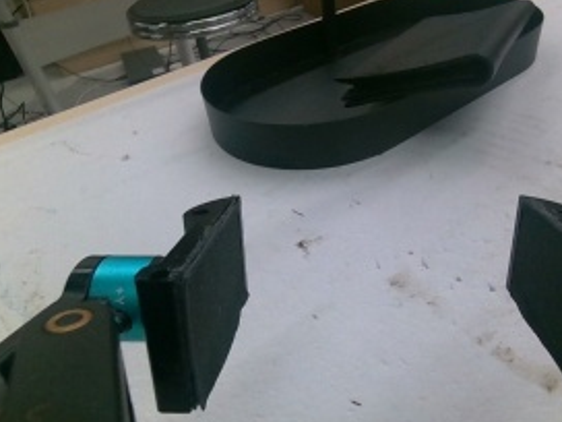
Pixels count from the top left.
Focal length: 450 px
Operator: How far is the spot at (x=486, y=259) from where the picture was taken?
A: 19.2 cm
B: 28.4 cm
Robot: A
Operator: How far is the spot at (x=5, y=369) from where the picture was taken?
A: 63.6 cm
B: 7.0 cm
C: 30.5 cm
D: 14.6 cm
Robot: B
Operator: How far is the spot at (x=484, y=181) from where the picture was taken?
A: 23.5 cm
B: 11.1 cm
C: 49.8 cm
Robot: A
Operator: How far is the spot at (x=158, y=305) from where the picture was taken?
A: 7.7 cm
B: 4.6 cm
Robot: A
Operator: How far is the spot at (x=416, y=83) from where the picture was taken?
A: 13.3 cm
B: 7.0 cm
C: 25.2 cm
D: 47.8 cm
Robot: C
